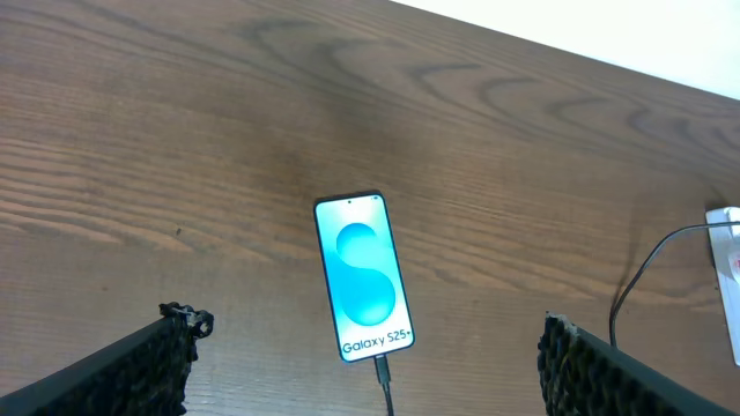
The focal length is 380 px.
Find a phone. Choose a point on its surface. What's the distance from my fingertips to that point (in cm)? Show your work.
Where the fingertips would meet: pixel (369, 341), depth ≈ 9.5 cm
Phone: pixel (371, 316), depth ≈ 36.6 cm
Ahead = object depth - fingertip depth = 36.6 - 9.5 = 27.1 cm
Right of the fingertips ≈ 0.0 cm
Down from the fingertips ≈ 7.1 cm
Straight-line distance = sqrt(ahead^2 + right^2 + down^2) = sqrt(27.1^2 + 0.0^2 + 7.1^2) = 28.0 cm
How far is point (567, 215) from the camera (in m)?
0.467
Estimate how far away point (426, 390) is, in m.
0.369
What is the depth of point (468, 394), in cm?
37.8
